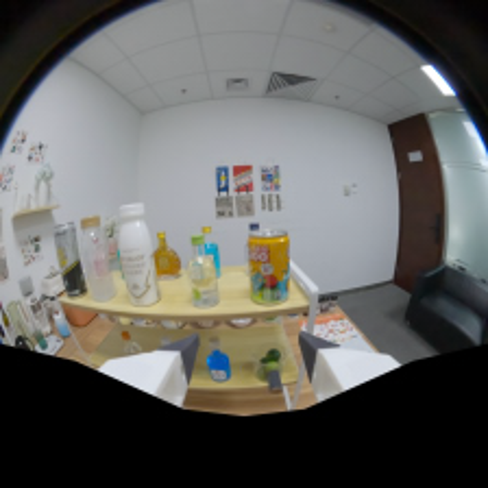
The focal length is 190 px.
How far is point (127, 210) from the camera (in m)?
0.222
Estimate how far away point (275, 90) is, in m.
1.574
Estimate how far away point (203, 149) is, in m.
1.871
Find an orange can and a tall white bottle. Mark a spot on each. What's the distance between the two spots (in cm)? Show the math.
Orange can: pixel (269, 249), depth ≈ 22.8 cm
Tall white bottle: pixel (136, 249), depth ≈ 23.0 cm
Offset in the image plane ≈ 17.7 cm
Depth offset = 23.0 − 22.8 = 0.2 cm
Distance = √(offset in the image plane² + depth offset²) = √(17.7² + 0.2²) = 17.7 cm
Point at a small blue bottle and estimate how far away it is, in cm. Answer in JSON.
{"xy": [216, 362], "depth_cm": 27.4}
